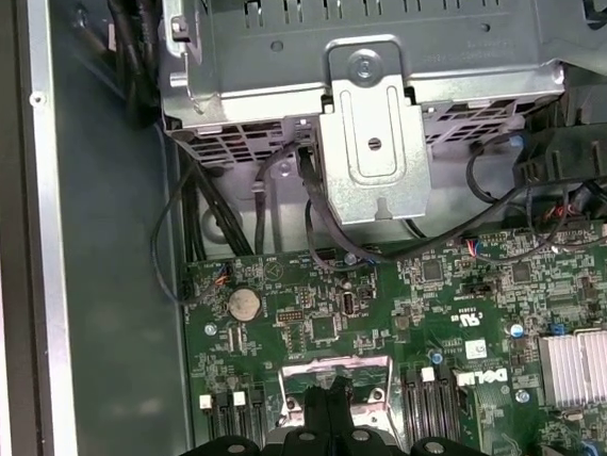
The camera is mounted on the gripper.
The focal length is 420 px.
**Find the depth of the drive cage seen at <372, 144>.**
201 mm.

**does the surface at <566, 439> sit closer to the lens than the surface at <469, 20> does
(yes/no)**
No.

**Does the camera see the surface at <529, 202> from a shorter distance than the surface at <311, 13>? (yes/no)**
No.

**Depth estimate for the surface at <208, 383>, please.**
270 mm.

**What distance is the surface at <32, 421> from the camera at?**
122 mm.

